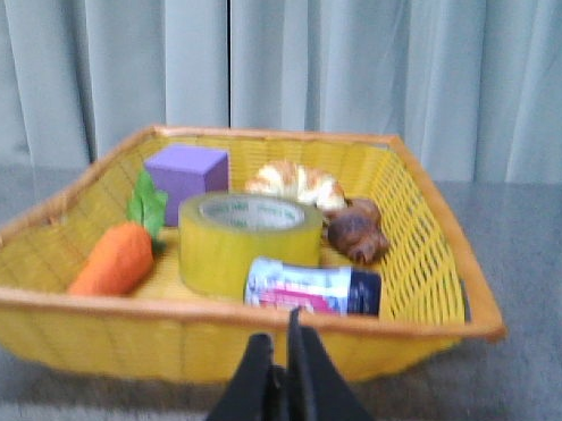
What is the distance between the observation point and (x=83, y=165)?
31.25 inches

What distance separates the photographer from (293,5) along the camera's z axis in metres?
0.734

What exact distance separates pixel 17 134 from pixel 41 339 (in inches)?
22.99

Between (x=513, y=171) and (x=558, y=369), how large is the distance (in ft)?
1.573

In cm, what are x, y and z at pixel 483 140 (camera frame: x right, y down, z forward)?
(27.5, -9.6, 77.0)

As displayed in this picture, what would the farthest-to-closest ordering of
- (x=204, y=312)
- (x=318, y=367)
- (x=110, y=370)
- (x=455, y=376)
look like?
(x=455, y=376), (x=110, y=370), (x=204, y=312), (x=318, y=367)

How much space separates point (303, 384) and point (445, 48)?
700mm

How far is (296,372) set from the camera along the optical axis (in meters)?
0.094

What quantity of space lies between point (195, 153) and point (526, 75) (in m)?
0.457

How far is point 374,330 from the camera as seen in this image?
0.260m

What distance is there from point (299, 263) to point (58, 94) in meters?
0.515

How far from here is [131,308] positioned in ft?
0.859

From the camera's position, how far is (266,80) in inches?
29.71

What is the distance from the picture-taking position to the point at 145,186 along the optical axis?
47.0 centimetres

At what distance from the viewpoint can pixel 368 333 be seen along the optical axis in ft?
0.856

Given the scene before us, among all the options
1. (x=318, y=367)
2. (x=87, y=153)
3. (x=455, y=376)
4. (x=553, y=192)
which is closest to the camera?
(x=318, y=367)

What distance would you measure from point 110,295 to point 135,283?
0.041m

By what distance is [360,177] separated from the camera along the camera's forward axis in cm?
61.5

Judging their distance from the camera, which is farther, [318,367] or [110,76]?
[110,76]

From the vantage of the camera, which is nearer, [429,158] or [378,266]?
[378,266]

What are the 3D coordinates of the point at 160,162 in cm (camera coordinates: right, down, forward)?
(-10.9, -4.3, 50.8)

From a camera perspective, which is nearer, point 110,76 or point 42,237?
point 42,237

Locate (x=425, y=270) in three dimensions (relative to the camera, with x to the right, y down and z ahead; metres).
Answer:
(0.094, 0.039, 0.368)
